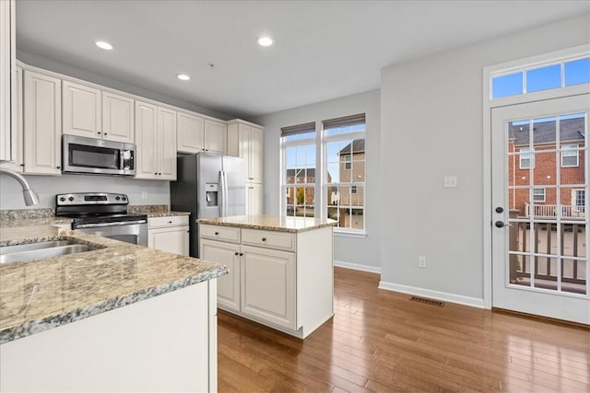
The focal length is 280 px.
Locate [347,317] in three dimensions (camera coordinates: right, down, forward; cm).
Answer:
(47, 109, 256)

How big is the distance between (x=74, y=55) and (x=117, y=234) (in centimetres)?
193

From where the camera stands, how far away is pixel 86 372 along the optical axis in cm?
62

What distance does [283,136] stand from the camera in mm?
5059

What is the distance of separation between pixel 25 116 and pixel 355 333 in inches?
140

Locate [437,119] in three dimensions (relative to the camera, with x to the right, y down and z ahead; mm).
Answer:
(1522, -827, 3021)

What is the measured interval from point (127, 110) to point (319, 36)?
2.43 m

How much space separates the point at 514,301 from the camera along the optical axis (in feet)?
8.68

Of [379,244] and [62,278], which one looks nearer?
[62,278]

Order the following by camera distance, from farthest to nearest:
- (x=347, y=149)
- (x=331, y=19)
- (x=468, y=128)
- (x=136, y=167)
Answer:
(x=347, y=149)
(x=136, y=167)
(x=468, y=128)
(x=331, y=19)

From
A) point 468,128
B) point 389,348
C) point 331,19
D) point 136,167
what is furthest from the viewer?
point 136,167

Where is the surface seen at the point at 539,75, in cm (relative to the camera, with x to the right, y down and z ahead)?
(224, -111, 258)

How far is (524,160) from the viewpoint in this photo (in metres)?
2.64

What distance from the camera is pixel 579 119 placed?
2.43 meters

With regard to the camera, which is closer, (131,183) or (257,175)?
(131,183)

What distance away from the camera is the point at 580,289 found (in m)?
2.41

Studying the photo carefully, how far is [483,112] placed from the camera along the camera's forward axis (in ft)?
9.12

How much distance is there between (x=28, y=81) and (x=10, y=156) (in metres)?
2.13

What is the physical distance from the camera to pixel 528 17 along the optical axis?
2.41m

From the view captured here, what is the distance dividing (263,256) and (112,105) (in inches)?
103

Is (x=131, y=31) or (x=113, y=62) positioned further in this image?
(x=113, y=62)

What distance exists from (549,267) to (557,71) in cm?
175

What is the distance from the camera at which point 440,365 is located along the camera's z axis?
182 cm
